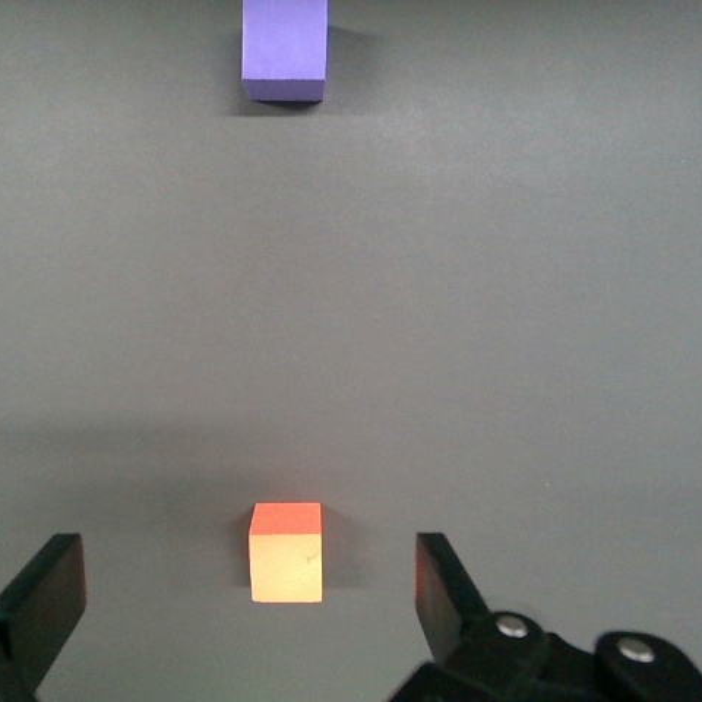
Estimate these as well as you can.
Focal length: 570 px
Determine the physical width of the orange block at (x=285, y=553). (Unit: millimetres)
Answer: 62 millimetres
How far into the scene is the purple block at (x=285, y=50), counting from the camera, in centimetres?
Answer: 40.4 centimetres
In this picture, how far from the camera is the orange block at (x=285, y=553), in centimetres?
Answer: 47.3 centimetres
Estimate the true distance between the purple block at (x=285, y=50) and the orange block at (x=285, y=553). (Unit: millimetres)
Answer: 391 millimetres
